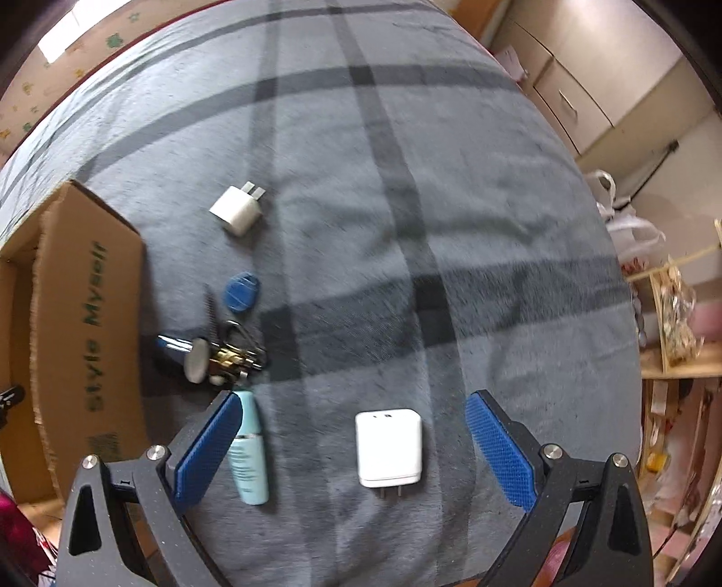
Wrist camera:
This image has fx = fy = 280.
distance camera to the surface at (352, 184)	22 centimeters
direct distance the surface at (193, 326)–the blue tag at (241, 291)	5 centimeters
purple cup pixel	not visible
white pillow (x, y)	white pillow not visible
